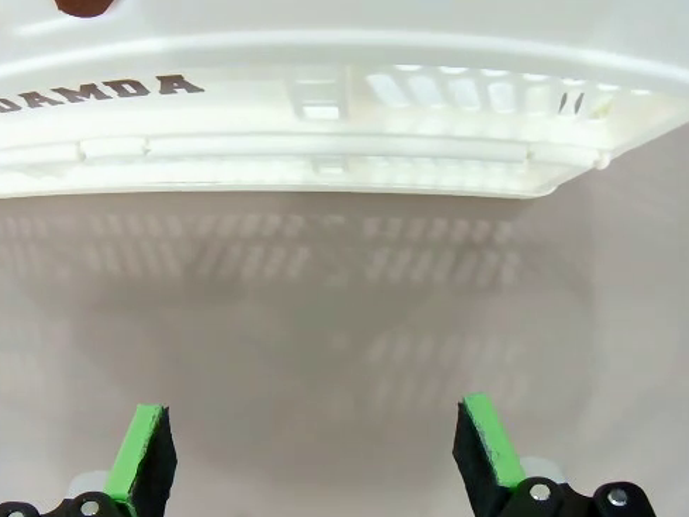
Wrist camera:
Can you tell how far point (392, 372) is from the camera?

250 mm

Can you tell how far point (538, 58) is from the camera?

97 mm

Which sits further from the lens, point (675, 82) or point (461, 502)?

point (461, 502)

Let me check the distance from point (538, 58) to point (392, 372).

182 mm

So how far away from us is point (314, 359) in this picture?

250 mm

